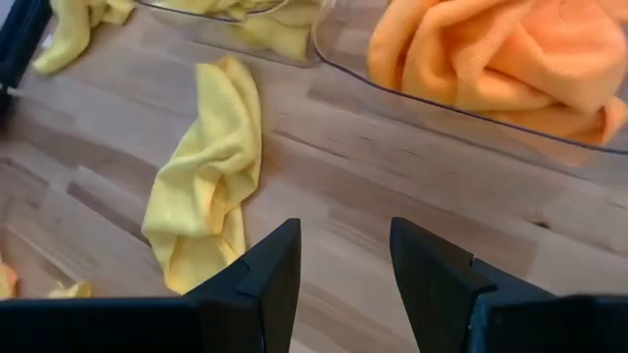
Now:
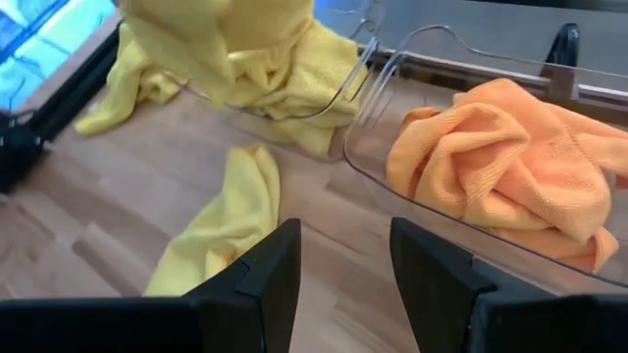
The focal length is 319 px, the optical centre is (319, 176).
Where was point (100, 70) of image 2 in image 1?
out of view
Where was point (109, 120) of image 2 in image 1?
[67, 52]
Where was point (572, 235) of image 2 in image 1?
[579, 109]
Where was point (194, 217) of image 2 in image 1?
[178, 145]
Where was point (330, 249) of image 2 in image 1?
[319, 159]
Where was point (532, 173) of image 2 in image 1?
[536, 41]
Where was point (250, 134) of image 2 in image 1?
[220, 47]
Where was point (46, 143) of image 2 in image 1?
[10, 89]
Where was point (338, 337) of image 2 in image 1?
[335, 243]
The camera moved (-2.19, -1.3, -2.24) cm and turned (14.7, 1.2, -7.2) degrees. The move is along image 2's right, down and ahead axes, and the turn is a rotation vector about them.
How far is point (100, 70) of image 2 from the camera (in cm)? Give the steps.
Match in image 1: out of view, so can't triangulate
Depth ~ 60.9 cm
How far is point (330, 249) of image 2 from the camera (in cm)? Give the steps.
Match in image 1: (319, 159)
Lens distortion: small
Corrected for the turn = (319, 159) rotated by (-14.7, -1.2, 7.2) degrees = (309, 241)
Parallax in x = 309 - 330 = -21 px
Pixels from centre = 309 - 319 = -10 px
Depth = (focal length * move right - pixels from centre * move ahead) / parallax = (319 * (-2.19) - (-10) * (-2.24)) / (-21) = (-698.61 - 22.4) / (-21) = -721.01 / (-21) = 34.3 cm
